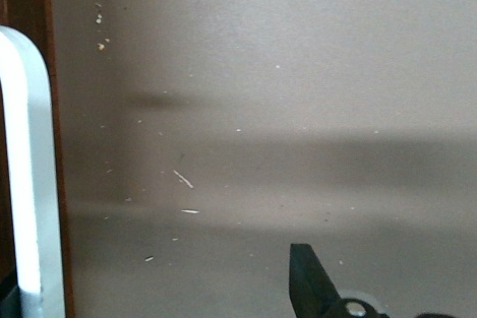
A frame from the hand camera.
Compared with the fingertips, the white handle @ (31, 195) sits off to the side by 37 mm to the left.
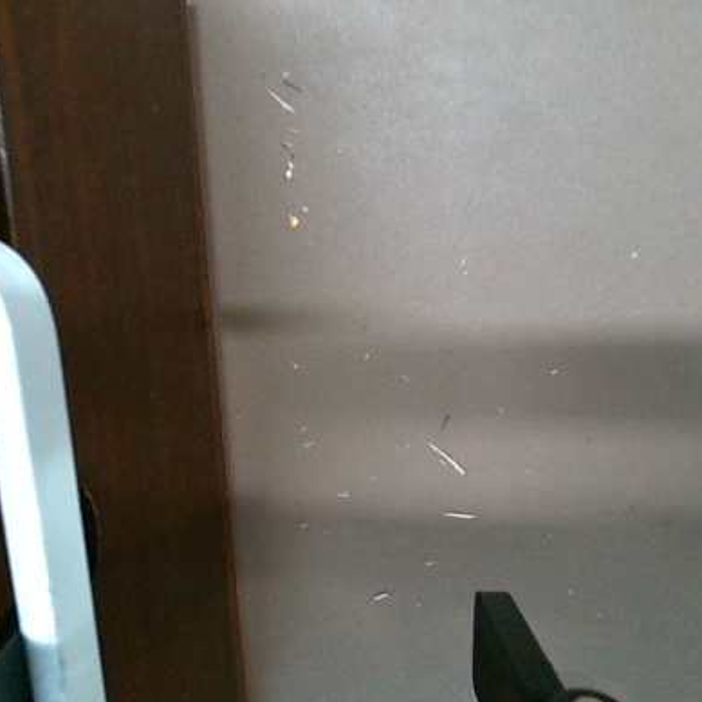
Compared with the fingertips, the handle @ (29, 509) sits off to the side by 39 mm to the left.
